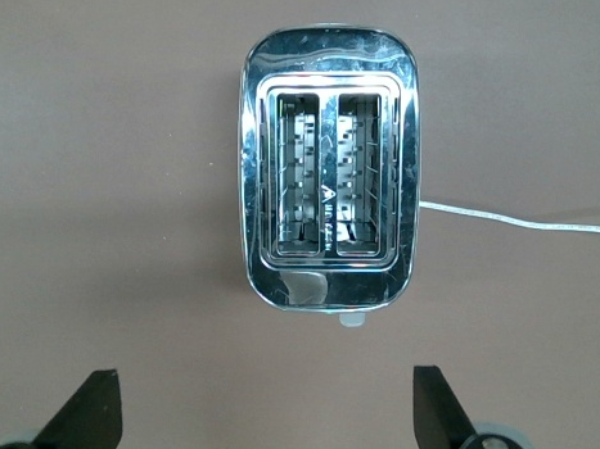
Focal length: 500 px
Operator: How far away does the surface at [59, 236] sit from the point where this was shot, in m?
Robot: 0.624
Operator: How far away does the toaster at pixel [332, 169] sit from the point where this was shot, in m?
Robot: 0.424
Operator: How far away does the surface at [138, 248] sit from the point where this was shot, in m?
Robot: 0.624
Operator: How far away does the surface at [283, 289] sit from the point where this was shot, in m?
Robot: 0.443
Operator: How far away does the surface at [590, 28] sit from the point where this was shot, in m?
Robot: 0.557
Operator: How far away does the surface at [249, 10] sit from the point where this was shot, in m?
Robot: 0.567
